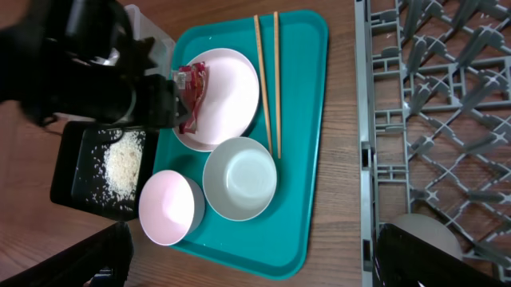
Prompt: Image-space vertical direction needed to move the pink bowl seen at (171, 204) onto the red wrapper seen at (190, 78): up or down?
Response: Up.

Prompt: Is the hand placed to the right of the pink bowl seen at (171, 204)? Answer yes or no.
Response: Yes.

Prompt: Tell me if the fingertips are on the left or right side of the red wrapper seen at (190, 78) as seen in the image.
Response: Right.

